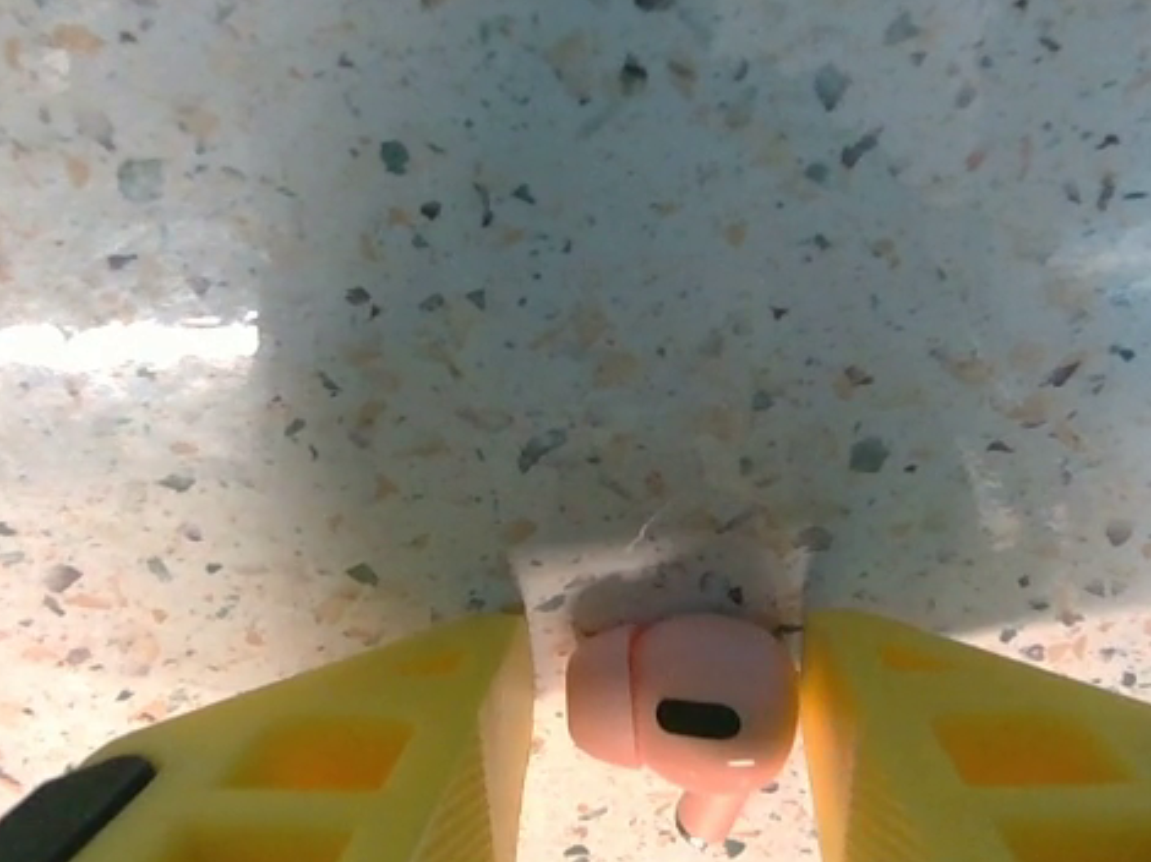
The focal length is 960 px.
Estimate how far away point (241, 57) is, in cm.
6.3
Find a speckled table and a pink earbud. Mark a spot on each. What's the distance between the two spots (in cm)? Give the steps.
Speckled table: at (598, 69), depth ≈ 6.6 cm
Pink earbud: at (684, 694), depth ≈ 8.2 cm
Gap across the image ≈ 5.0 cm
Depth gap = 8.2 − 6.6 = 1.6 cm
Distance = √(gap across the image² + depth gap²) = √(5.0² + 1.6²) = 5.2 cm
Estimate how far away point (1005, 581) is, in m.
0.093
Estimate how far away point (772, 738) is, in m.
0.083
